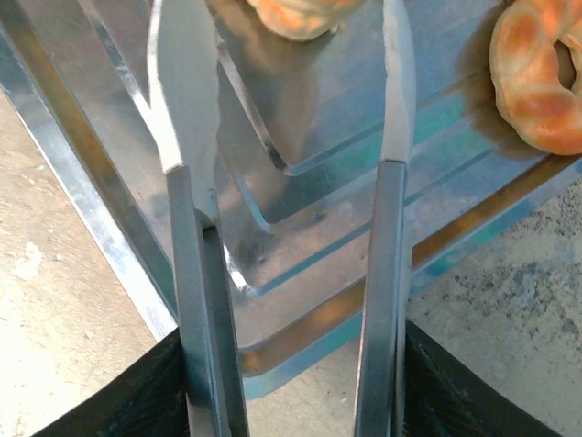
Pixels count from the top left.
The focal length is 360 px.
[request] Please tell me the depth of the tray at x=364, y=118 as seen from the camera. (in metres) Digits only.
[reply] 0.192
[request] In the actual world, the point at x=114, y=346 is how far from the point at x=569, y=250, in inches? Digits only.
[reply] 11.0
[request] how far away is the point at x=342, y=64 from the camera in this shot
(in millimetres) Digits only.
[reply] 188
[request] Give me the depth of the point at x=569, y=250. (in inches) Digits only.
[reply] 9.4
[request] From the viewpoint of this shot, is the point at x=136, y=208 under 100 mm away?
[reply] nope
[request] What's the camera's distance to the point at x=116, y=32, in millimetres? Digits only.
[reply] 156
